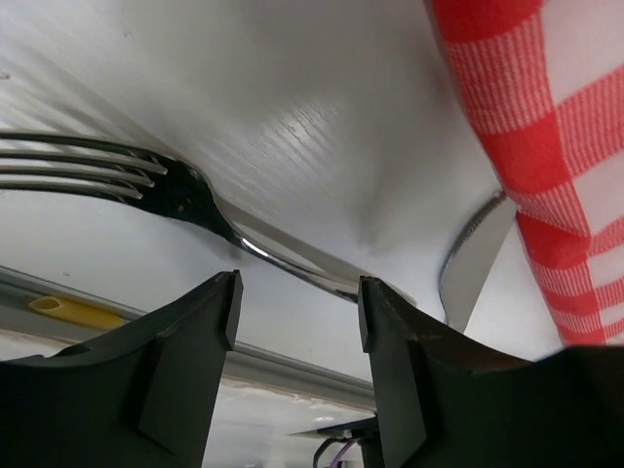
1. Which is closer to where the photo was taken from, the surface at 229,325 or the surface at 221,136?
The surface at 221,136
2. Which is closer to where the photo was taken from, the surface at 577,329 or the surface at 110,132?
The surface at 110,132
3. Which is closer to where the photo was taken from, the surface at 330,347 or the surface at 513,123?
The surface at 513,123
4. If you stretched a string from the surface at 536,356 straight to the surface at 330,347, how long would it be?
18.4 cm
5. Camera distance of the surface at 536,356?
30.7 cm
